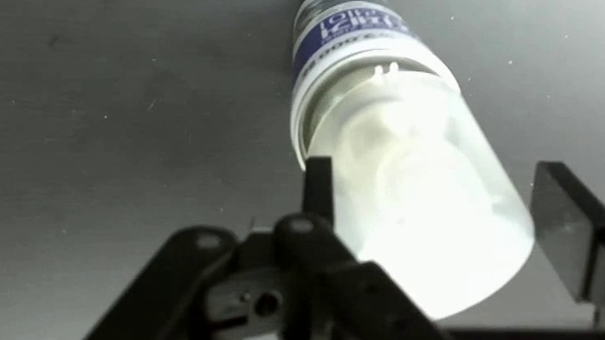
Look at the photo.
Can you see whether point (378, 52) or point (408, 237) is farther from the camera? Format: JSON
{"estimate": "point (378, 52)"}
Can you see whether point (307, 14) or point (44, 1) is farther from the camera? Format: JSON
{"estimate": "point (44, 1)"}
Can you see whether point (52, 327) or point (68, 152) is farther from the camera? Format: JSON
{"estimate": "point (52, 327)"}
